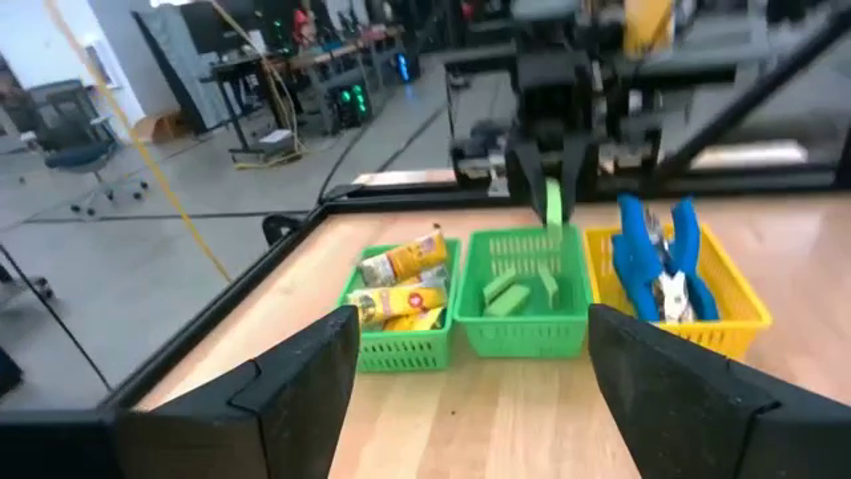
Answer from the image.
1. Should the end effector go left or right so it's aligned with the green bin near (541, 333)? Format: JSON
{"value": "right"}
2. Check whether the yellow bin near (725, 334) sits less than 55 cm away from the jaw tips. Format: JSON
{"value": true}
3. whats the distance gripper tips -> the eraser near (507, 278)
[centimeters] Format: JSON
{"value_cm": 35.6}
4. How far must you still advance to be level with the green bin near (541, 333), in centimeters? Format: JSON
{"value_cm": 20.9}
